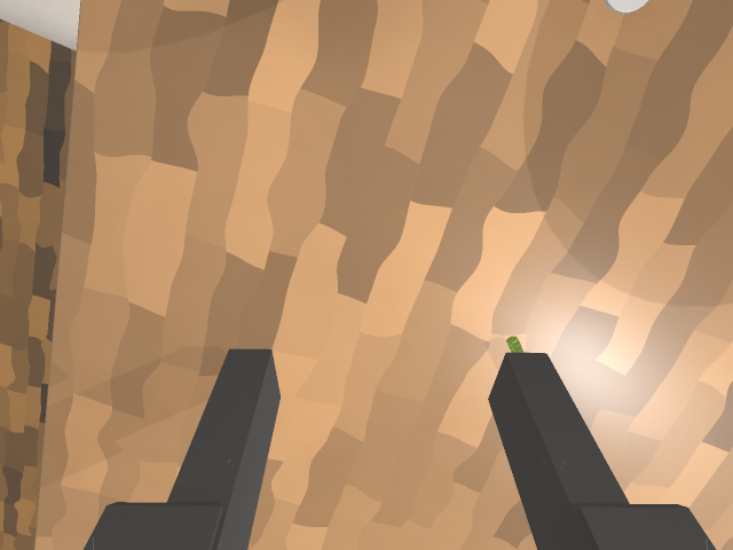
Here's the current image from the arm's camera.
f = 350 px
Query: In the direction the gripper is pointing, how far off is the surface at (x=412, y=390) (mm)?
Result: approximately 45 millimeters
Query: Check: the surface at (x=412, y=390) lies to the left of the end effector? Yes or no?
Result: no
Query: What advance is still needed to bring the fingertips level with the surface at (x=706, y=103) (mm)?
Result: approximately 94 millimeters
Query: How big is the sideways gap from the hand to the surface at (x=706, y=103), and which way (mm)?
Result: right: 144 millimeters
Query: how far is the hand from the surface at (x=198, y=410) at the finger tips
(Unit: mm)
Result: approximately 139 millimeters
